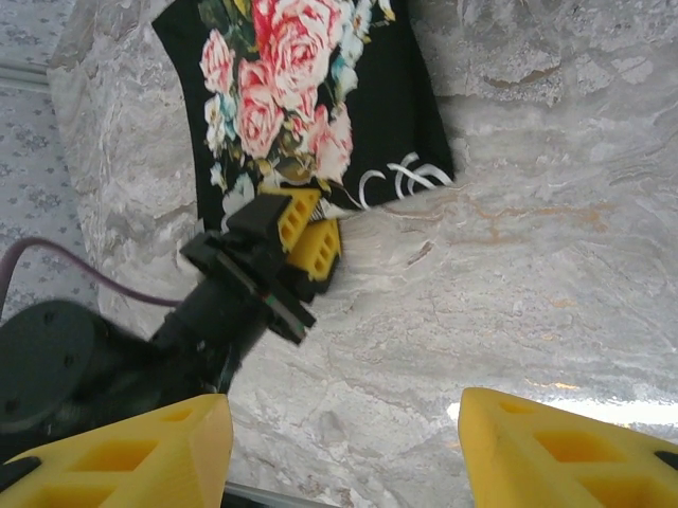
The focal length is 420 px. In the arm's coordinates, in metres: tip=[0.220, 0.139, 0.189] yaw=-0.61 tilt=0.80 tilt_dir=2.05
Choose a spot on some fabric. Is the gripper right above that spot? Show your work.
Fabric: at (309, 94)
Going straight down, the gripper lands at: (564, 290)
Error right in the picture ≈ -0.157 m
Error up in the picture ≈ 0.127 m
Picture right, in the arm's axes = (cos(yaw), sin(yaw)) = (cos(-0.61), sin(-0.61)) = (0.820, -0.573)
Picture up, in the arm's axes = (-sin(yaw), cos(yaw)) = (0.573, 0.820)
Move = error right * picture right + error up * picture up = -0.157 * (0.820, -0.573) + 0.127 * (0.573, 0.820) = (-0.056, 0.194) m
Goal = tip + move = (0.220, 0.139) + (-0.056, 0.194) = (0.164, 0.333) m
Length of the move = sqrt((-0.056)^2 + 0.194^2) = 0.202 m
Lined up (within 0.02 m)? 0.202 >= 0.02, so no
